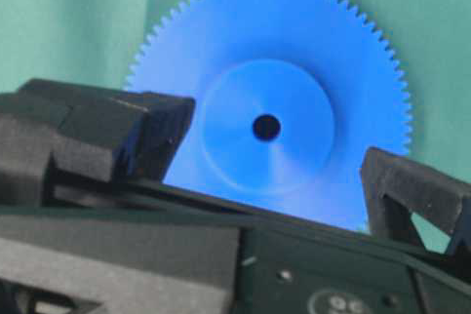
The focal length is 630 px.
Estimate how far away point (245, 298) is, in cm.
9.0
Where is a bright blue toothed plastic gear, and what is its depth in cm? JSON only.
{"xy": [276, 48], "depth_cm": 22.5}
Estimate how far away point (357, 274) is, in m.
0.10
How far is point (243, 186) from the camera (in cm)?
23.6
